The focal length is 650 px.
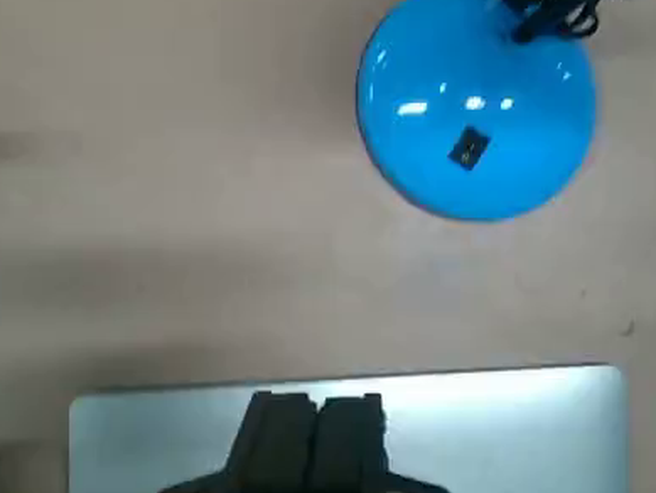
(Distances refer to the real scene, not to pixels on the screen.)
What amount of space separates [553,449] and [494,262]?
4.43 inches

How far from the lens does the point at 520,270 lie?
37.3cm

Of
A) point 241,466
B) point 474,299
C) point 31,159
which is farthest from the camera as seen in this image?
point 474,299

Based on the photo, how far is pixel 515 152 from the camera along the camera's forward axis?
1.190ft

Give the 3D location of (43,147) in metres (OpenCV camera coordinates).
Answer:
(-0.148, -0.051, 0.343)

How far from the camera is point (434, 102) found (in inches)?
14.14

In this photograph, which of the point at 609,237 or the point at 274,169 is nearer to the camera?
the point at 274,169

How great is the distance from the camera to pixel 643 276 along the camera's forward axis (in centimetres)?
38.3

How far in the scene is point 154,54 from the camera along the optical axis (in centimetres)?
34.9

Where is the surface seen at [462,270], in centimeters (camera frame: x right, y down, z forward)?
(7.7, 1.4, 36.9)

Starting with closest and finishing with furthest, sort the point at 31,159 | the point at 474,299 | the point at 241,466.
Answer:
the point at 241,466, the point at 31,159, the point at 474,299

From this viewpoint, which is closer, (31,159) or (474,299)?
(31,159)

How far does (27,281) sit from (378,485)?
0.29m

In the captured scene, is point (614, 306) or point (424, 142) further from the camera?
point (614, 306)

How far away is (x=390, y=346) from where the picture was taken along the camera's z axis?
364mm

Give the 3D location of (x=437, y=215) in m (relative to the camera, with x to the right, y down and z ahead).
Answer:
(0.062, -0.018, 0.367)

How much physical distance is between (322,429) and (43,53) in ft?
0.96

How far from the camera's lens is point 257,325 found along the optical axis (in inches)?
14.00

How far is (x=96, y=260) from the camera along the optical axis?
0.35 m

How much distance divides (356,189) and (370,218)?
0.69 inches

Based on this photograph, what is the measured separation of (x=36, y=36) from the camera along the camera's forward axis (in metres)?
0.34

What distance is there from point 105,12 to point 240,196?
12.0 cm

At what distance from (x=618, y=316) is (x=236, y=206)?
232 millimetres
